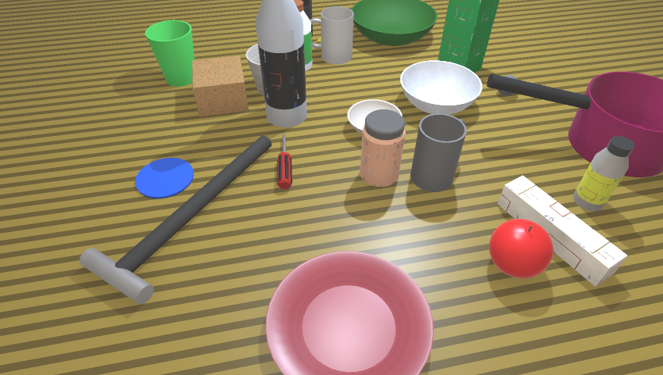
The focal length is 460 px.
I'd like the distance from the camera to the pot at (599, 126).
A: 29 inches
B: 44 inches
A

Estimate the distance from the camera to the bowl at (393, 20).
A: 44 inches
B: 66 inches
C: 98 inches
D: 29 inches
A

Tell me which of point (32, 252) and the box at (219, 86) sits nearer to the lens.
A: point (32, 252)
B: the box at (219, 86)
A

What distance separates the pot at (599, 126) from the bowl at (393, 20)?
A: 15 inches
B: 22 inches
B

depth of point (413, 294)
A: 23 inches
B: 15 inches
A

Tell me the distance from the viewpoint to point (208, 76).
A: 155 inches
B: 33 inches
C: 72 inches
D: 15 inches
B

